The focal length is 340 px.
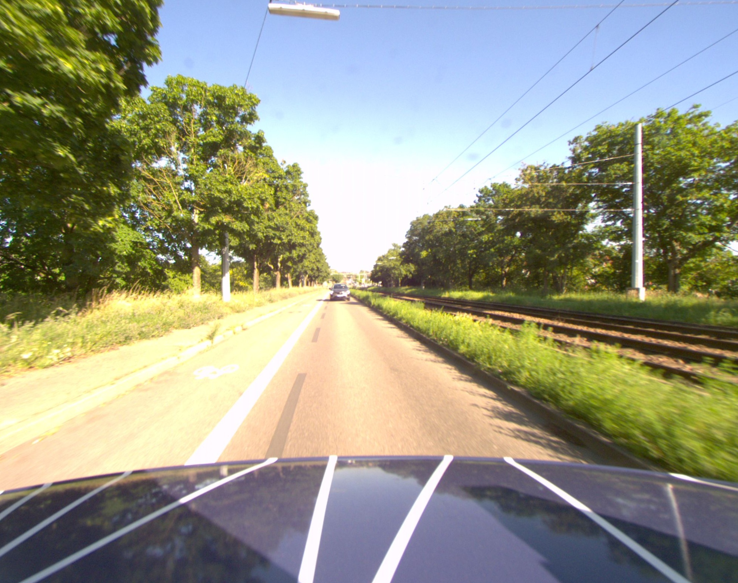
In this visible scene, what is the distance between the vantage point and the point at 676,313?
38.6ft

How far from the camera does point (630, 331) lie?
11.1 m

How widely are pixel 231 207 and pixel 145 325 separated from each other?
7.99m

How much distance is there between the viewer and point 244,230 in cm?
1455

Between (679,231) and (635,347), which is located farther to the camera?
(679,231)

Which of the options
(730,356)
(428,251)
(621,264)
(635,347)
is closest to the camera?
(730,356)

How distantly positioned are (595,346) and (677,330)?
13.5 ft

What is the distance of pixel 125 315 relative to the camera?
9.39 metres

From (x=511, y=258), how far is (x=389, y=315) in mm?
40670

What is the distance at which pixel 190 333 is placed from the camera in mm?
10585

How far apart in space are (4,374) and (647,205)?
33.0 m

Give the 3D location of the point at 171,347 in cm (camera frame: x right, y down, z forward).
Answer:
(-514, 144, 833)

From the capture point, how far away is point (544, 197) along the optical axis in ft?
87.5

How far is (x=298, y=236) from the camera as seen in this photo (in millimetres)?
26195

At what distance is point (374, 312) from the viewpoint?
1845cm

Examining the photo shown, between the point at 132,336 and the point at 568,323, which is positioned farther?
the point at 568,323

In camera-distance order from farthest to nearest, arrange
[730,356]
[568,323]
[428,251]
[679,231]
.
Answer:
[428,251] → [679,231] → [568,323] → [730,356]

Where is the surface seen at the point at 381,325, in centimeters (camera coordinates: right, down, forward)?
(38, 129, 1289)

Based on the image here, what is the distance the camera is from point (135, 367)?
6218mm

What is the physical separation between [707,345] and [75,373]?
13.7m

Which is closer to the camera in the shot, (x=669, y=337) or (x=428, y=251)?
(x=669, y=337)

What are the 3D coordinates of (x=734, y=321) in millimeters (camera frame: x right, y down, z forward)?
(9727, 782, 10354)

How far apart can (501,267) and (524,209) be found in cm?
2979
